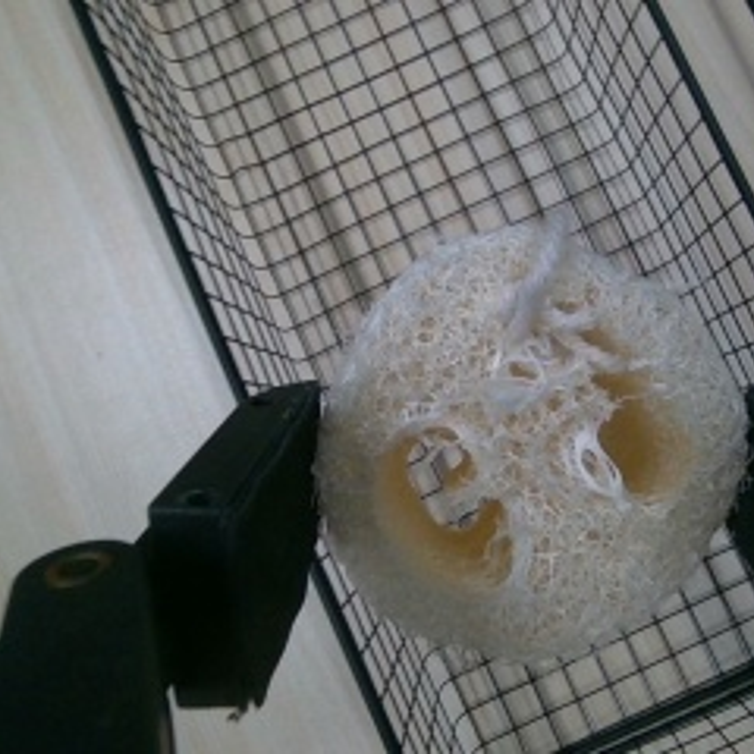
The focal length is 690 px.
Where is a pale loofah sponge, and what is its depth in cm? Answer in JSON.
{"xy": [529, 469], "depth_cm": 8.0}
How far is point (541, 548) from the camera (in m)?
0.081
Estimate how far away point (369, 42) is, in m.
0.269
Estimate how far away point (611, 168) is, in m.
0.263
